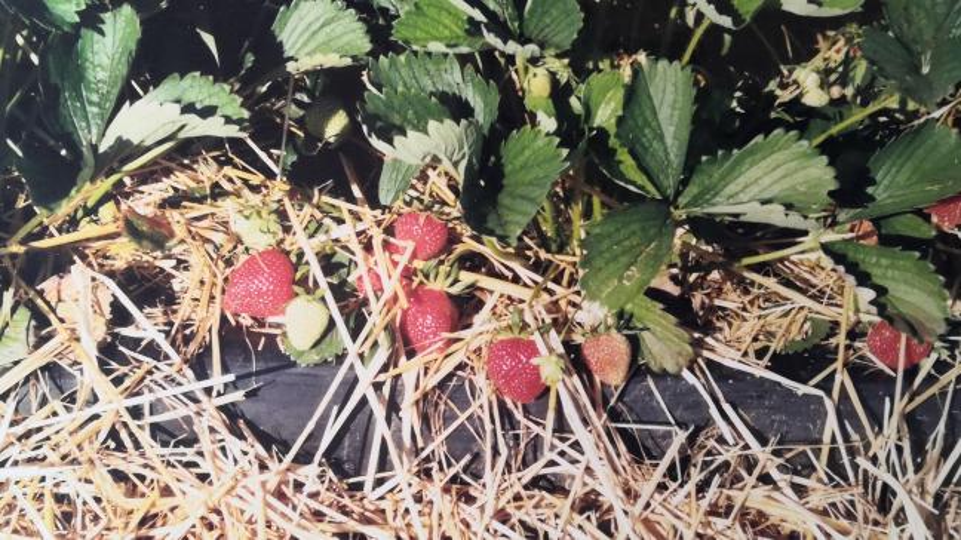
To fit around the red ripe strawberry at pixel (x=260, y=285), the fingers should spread 32 mm.
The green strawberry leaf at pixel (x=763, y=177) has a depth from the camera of 462 mm.
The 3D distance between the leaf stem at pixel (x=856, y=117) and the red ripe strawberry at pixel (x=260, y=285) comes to 295 mm.
